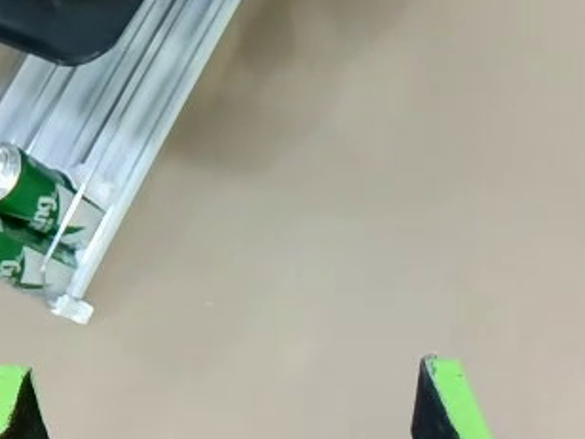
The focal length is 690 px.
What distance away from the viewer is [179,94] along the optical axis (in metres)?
0.63

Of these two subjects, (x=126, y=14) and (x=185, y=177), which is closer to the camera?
(x=126, y=14)

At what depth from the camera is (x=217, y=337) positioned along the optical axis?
21.87 inches

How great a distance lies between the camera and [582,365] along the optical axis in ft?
1.55

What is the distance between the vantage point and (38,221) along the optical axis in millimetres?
525

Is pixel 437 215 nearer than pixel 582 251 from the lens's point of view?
No

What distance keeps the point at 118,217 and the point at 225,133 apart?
0.405 ft

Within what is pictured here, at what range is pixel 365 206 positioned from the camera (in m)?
0.55

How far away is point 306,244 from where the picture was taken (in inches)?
21.97

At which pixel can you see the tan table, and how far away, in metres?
(451,143), 0.549 metres

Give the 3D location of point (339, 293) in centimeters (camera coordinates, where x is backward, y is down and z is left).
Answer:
(-53.9, 5.9, -3.7)

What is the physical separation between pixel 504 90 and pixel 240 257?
261 millimetres

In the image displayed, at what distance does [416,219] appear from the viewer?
1.767 feet

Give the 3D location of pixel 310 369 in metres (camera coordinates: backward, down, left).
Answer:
(-0.527, 0.117, -0.015)

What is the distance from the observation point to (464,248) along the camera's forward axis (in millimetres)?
522

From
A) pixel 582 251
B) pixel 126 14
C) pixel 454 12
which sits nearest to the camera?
pixel 126 14

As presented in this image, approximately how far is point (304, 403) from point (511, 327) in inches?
6.58

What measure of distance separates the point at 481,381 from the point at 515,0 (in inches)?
12.84
